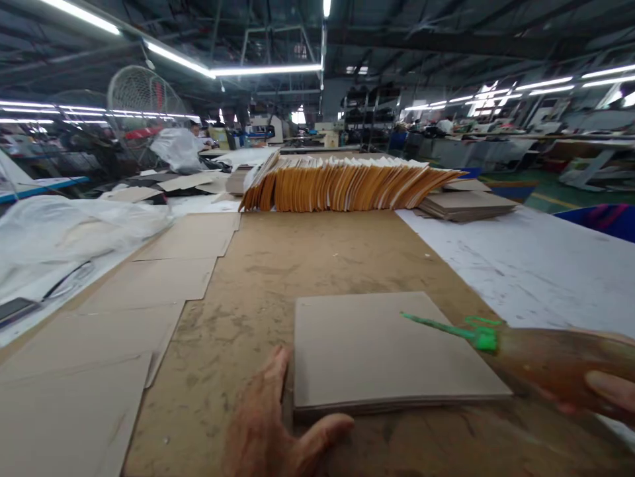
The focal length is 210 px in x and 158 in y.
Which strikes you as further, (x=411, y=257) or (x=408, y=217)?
(x=408, y=217)

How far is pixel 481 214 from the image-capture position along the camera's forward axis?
26.13 inches

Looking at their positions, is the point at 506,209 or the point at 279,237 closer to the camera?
the point at 279,237

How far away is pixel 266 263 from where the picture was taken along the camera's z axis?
1.533 feet

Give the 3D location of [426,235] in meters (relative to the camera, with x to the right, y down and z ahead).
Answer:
(0.297, -0.010, 0.594)

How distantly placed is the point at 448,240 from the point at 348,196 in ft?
1.099

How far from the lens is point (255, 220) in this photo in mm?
683

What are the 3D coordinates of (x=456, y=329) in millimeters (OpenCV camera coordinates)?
(133, 117, 212)

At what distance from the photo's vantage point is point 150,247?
0.526 m

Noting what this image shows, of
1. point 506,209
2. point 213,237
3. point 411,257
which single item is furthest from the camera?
point 506,209

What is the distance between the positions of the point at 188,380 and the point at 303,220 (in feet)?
1.794

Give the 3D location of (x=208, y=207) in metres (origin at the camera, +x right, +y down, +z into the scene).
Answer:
(-0.451, -0.170, 0.819)

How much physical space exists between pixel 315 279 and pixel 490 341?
27.6cm

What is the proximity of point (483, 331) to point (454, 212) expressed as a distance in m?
0.551

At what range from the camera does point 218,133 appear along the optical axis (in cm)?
281.6

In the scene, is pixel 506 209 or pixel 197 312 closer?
pixel 197 312

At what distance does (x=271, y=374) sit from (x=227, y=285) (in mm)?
236

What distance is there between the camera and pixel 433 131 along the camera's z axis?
597.6 centimetres

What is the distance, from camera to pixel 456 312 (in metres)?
0.357

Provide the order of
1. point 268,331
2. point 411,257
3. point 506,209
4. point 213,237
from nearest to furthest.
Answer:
point 268,331, point 411,257, point 213,237, point 506,209

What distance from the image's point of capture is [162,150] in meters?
1.074

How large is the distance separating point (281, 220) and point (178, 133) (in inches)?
39.61

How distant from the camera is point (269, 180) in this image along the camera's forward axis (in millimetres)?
652
